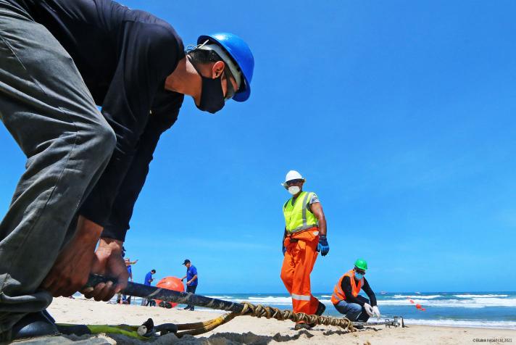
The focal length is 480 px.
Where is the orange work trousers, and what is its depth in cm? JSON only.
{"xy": [301, 269], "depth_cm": 479.5}
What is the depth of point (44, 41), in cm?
165.4
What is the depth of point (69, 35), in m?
1.837
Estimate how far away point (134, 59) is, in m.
1.800
